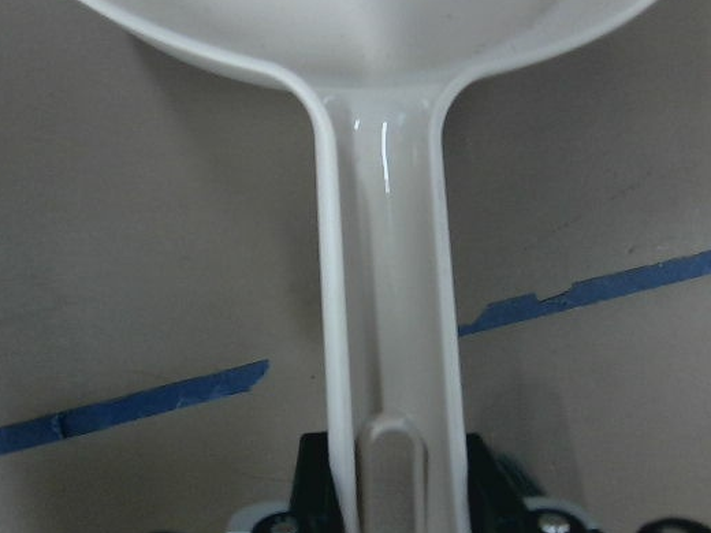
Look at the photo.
In the depth comparison of the surface at (357, 138) and the surface at (188, 6), the closer one is the surface at (357, 138).
The distance from the camera to the surface at (583, 530) comes out to 11.2 cm.
The Euclidean distance from the surface at (637, 249) to the surface at (213, 77) measures 18.5 cm.
